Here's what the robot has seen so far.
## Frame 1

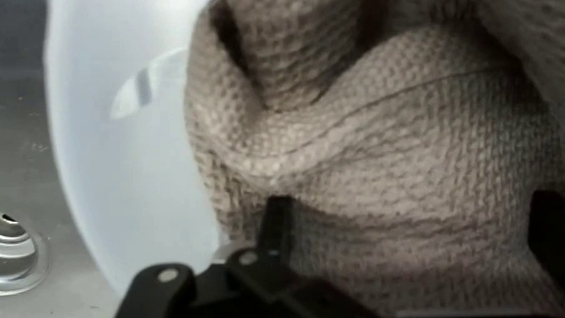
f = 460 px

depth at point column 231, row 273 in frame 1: 113 millimetres
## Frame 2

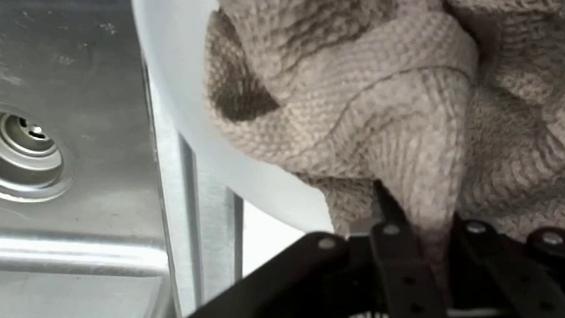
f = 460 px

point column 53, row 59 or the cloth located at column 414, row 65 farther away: point column 53, row 59
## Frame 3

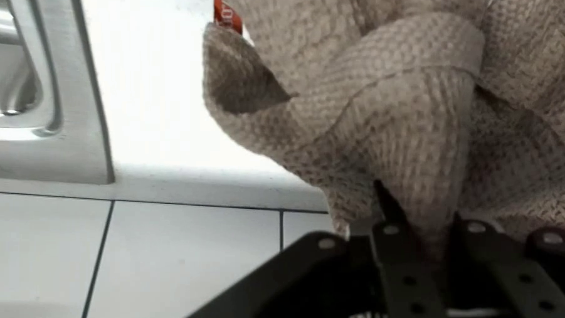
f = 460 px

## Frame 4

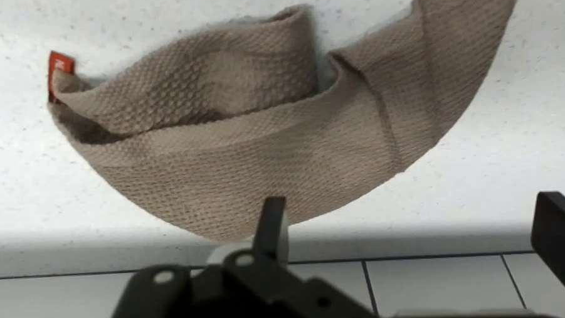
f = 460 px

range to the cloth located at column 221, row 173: 336 millimetres
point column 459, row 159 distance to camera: 389 millimetres
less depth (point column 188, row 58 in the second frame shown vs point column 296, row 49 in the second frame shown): point column 296, row 49 in the second frame shown
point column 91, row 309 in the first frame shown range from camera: 447 millimetres
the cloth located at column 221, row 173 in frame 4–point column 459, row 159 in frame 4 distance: 205 millimetres
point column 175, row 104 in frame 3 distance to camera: 435 millimetres
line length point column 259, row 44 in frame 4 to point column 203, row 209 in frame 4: 146 millimetres
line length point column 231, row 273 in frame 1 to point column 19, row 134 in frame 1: 292 millimetres
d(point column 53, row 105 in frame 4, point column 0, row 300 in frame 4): 242 millimetres
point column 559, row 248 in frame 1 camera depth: 131 millimetres
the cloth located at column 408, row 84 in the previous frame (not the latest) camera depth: 121 millimetres
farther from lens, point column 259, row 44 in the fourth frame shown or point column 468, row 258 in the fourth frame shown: point column 468, row 258 in the fourth frame shown
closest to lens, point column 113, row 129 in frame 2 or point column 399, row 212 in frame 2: point column 399, row 212 in frame 2
